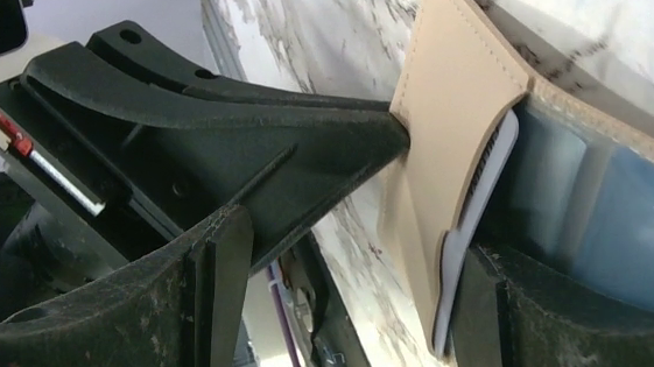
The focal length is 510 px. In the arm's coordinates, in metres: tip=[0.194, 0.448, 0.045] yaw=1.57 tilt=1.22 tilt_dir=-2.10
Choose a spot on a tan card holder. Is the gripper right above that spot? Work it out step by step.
Tan card holder: at (465, 78)
Spot straight below the gripper: (410, 200)
Gap right in the image ≈ 0.024 m
Gap up in the image ≈ 0.044 m
Image right, in the arm's axes = (cos(yaw), sin(yaw)) = (cos(1.57), sin(1.57)) = (0.001, 1.000)
Image up, in the arm's axes = (-sin(yaw), cos(yaw)) = (-1.000, 0.001)
Move = gap right × image right + gap up × image up = 0.024 × (0.001, 1.000) + 0.044 × (-1.000, 0.001) = (-0.044, 0.024) m
New position = tip + move = (0.194, 0.448) + (-0.044, 0.024) = (0.150, 0.472) m
Distance to move = √((-0.044)² + 0.024²) = 0.050 m
Lined up (within 0.02 m)? 0.050 ≥ 0.02, so no
